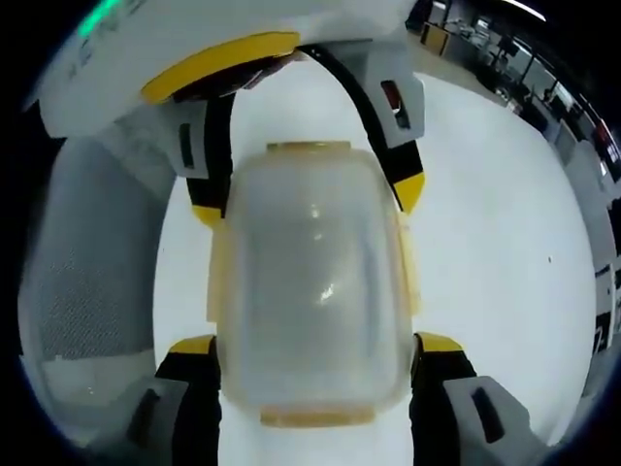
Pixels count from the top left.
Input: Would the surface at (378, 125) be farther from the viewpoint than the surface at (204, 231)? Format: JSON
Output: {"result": false}
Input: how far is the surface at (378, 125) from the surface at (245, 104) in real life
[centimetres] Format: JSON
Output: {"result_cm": 30.1}
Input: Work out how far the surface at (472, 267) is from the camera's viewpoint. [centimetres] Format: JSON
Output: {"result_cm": 17.9}
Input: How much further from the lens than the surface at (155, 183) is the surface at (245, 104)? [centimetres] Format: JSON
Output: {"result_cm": 6.0}
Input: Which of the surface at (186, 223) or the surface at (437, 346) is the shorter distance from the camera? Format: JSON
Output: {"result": "surface at (437, 346)"}
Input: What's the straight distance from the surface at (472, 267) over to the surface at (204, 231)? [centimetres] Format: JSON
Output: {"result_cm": 29.5}
